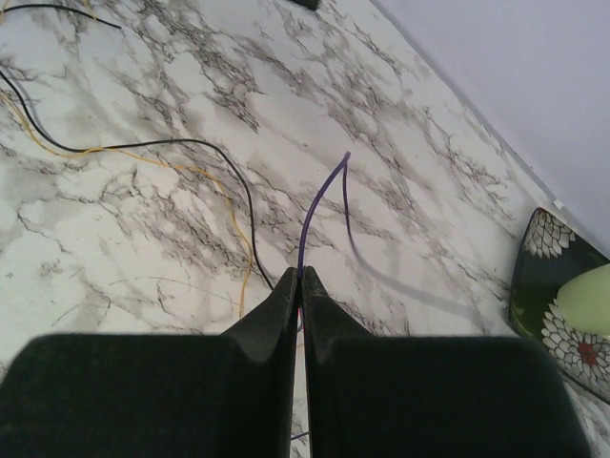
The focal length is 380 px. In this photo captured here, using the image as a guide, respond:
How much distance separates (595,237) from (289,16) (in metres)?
0.56

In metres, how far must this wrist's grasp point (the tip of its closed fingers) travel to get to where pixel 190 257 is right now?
0.21

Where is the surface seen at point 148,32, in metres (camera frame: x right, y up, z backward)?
(-0.176, 0.219, -0.411)

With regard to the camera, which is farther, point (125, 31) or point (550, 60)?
point (550, 60)

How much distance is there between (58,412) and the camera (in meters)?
0.03

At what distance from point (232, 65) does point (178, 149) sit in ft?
0.44

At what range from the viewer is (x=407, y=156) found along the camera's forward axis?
479mm

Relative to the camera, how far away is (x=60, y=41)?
371mm

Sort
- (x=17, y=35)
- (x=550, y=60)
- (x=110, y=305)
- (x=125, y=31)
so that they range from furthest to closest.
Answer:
(x=550, y=60) → (x=125, y=31) → (x=17, y=35) → (x=110, y=305)

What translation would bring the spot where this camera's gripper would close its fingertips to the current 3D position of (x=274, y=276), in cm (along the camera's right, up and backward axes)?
(-2.5, -2.5, -21.0)

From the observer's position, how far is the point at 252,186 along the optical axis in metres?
0.39

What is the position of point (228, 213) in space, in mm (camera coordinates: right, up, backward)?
(-77, 17, -366)

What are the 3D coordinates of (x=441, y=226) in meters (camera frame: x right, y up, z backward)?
(0.164, 0.005, -0.456)

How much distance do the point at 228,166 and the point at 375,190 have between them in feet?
0.56

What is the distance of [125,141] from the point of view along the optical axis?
0.36 meters

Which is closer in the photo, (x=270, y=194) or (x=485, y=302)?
(x=270, y=194)

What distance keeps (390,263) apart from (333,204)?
0.295ft

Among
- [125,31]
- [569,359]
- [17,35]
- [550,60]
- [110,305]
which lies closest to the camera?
[110,305]

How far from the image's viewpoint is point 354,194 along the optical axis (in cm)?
42.8

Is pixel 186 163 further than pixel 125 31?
No

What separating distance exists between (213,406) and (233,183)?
0.36 meters

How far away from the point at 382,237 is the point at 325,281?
9.1 centimetres

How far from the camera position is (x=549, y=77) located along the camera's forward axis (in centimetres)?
51.0

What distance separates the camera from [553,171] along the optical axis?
572mm

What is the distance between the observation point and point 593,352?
455 millimetres

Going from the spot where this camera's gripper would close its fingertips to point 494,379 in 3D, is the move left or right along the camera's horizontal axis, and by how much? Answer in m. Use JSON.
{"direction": "right", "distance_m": 0.022}

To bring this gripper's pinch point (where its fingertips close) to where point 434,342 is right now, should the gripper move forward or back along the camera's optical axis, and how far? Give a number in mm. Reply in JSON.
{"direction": "back", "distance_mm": 115}
